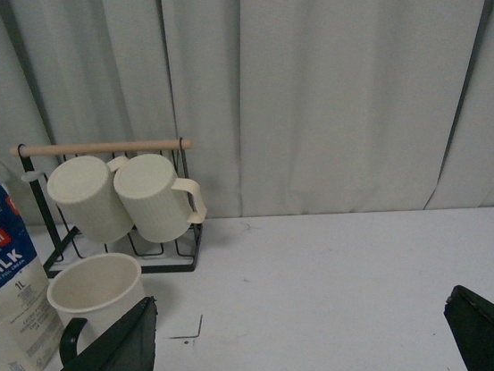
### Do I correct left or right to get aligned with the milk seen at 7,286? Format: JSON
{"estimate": "left"}

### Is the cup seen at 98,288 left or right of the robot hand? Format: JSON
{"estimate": "left"}

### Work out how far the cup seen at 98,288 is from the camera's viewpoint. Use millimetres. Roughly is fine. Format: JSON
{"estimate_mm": 428}

